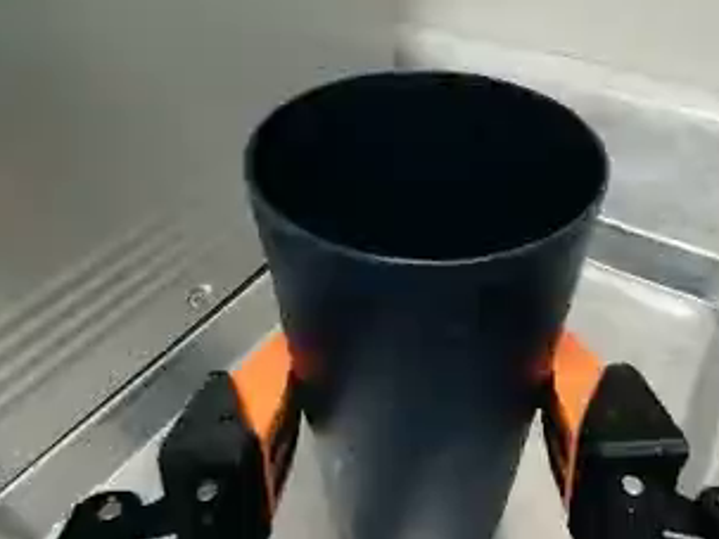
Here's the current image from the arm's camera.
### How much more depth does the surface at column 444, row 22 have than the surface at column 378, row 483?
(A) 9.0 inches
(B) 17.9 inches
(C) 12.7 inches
(A) 9.0 inches

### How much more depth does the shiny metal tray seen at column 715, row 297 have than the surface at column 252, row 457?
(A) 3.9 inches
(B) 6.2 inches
(B) 6.2 inches

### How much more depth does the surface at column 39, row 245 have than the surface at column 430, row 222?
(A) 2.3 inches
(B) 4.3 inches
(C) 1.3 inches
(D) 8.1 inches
(A) 2.3 inches

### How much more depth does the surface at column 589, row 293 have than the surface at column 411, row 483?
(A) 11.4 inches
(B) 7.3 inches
(B) 7.3 inches

